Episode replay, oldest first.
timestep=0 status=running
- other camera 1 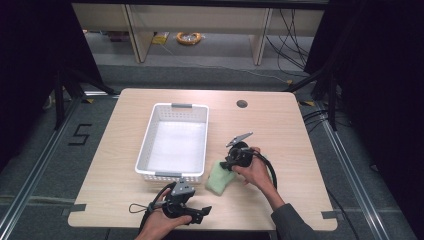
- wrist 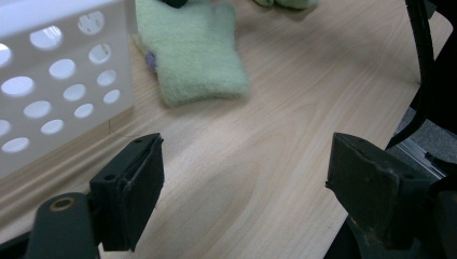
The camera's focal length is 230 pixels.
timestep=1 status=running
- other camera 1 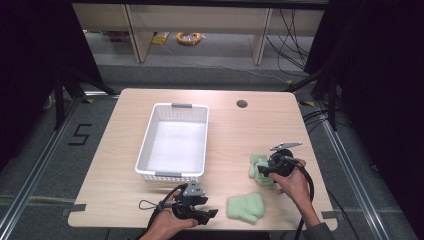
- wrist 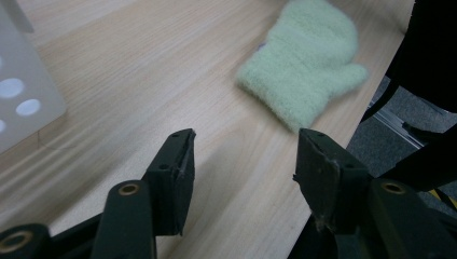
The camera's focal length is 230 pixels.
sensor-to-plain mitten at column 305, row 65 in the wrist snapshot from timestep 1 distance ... 160 mm.
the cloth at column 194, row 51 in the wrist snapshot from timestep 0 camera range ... 157 mm.
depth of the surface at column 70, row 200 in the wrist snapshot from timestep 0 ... 63 mm.
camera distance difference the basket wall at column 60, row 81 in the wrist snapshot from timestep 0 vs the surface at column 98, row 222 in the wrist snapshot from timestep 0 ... 29 mm.
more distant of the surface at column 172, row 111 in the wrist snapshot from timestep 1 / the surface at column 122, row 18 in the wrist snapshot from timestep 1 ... The surface at column 122, row 18 in the wrist snapshot from timestep 1.
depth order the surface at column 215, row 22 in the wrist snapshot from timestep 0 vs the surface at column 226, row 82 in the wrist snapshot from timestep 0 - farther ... The surface at column 215, row 22 in the wrist snapshot from timestep 0.
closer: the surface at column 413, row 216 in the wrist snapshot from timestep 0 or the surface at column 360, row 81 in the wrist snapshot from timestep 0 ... The surface at column 413, row 216 in the wrist snapshot from timestep 0.
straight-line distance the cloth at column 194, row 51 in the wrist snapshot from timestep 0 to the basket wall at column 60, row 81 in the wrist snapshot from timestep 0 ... 85 mm.
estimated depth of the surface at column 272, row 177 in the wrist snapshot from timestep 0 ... 147 mm.
